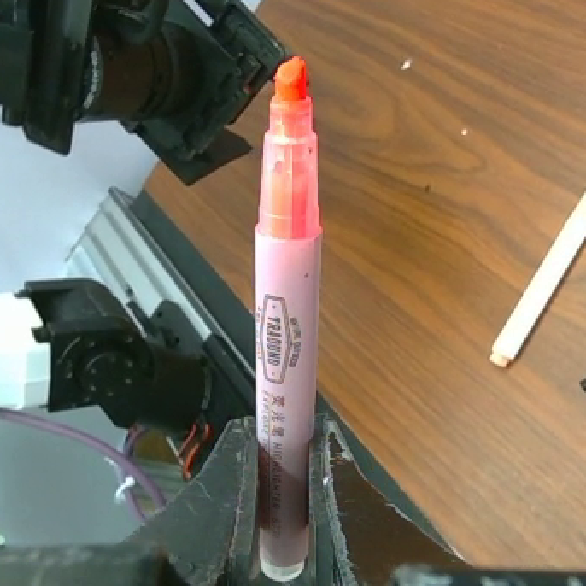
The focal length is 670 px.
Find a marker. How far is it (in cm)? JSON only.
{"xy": [287, 231], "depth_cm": 10.7}
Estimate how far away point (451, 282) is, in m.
0.415
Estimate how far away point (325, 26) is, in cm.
56.1
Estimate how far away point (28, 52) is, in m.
0.302
